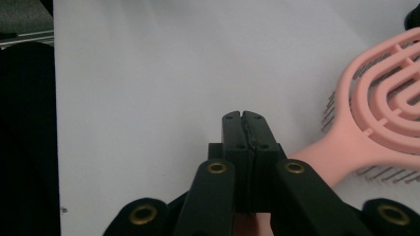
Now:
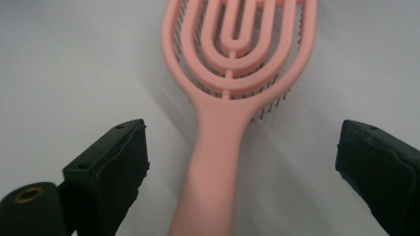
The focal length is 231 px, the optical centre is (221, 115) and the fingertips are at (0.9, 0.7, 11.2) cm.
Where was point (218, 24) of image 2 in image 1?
[360, 72]
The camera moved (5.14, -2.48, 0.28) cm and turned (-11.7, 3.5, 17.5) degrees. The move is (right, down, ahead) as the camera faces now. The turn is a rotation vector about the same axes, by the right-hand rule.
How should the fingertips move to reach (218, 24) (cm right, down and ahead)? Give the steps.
Same point in image 1: (360, 72)
Lens distortion: small
Without the rotation = (360, 72) rotated by (11.7, -3.5, -17.5) degrees = (324, -17)
Disparity in x = 324 − 218 = 106 px
Pixels from centre = 324 − 221 = 103 px
Depth = (focal length × move right − pixels from centre × move ahead) / disparity = (231 × 5.14 − 103 × 0.28) / 106 = (1187.34 − 28.84) / 106 = 1158.5 / 106 = 10.9 cm
Right of the camera = (x − centre x) × depth / focal length = (218 − 221) × 10.9 / 231 = -0.1 cm
Down from the camera = (y − centre y) × depth / focal length = (24 − 115) × 10.9 / 231 = -4.3 cm
From the fingertips = (right, down, depth) − fingertips = (-0.1, -4.3, 10.9) − (0.9, 0.7, 11.2) = (-1.0, -5.0, -0.3) cm
Between the fingers? no
